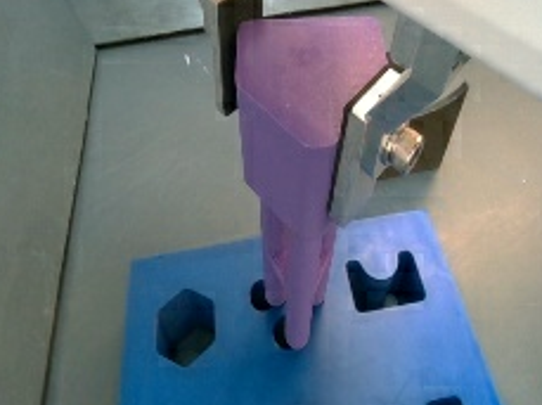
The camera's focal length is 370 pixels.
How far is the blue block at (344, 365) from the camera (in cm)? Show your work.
Real span: about 22.9 cm
Edge pixels: (124, 365), (484, 365)
Apparent span = 484 - 124 = 360 px
Depth = focal length * real span / apparent span = 370 * 22.9 / 360 = 23.5 cm
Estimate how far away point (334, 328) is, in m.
0.246
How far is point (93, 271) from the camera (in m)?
0.331
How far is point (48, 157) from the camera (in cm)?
35.7
